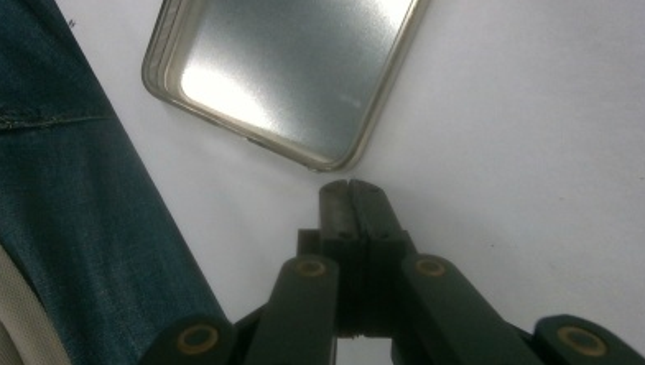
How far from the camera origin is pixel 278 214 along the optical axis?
12.0cm

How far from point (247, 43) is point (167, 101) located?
3.6 cm

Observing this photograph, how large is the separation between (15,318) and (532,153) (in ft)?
0.756

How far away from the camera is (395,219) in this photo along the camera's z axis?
0.081 meters

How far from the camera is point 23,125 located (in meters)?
0.182

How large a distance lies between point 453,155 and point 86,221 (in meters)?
0.185

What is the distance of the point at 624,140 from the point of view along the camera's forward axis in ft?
0.305

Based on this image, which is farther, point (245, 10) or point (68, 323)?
point (68, 323)

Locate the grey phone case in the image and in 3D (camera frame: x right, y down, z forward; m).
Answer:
(296, 64), at (-0.008, -0.038, 0.115)

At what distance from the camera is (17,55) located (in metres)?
0.204

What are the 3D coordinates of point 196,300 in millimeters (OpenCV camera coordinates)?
(-65, 61, 182)

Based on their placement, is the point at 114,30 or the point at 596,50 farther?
the point at 114,30

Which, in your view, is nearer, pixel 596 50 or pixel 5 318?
pixel 596 50

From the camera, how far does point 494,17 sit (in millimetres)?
99

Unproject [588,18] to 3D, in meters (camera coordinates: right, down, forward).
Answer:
(0.069, -0.042, 0.093)

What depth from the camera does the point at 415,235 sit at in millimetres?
109

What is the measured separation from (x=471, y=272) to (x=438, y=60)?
6.2 centimetres

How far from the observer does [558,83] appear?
0.315 feet
